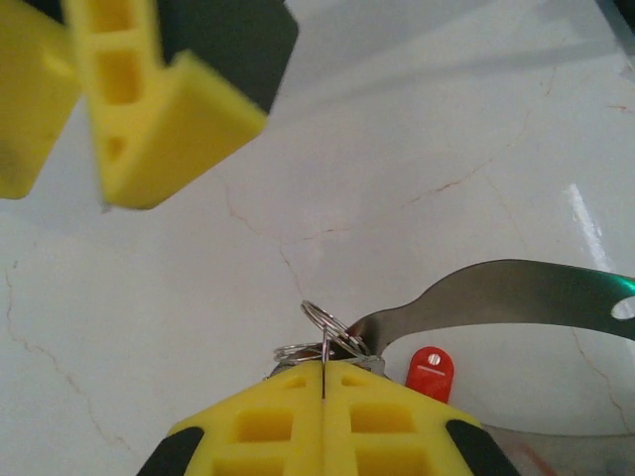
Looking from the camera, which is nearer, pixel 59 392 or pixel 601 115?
pixel 601 115

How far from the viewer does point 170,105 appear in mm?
73

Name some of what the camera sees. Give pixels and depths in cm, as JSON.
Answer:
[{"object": "table", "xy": [417, 149], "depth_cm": 25.1}, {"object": "red-tagged key", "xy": [430, 372], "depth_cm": 19.7}]

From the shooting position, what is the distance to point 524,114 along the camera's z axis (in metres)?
0.24

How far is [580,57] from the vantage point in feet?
0.78

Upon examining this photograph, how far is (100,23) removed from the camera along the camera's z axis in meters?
0.07

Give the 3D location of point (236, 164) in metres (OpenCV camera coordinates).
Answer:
(-0.061, -0.055, 0.293)

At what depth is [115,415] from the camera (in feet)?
0.83

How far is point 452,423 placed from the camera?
0.06 meters

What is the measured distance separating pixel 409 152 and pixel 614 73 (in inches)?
4.96

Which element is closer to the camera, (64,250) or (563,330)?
(563,330)

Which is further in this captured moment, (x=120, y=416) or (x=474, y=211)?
(x=120, y=416)

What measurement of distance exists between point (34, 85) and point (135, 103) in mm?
62

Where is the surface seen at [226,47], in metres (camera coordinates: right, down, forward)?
(-0.019, -0.039, 0.079)

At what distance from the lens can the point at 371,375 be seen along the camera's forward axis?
82 mm

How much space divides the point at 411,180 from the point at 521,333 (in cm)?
10.7

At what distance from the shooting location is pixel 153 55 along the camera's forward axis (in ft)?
0.23

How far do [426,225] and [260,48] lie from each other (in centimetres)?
16.5
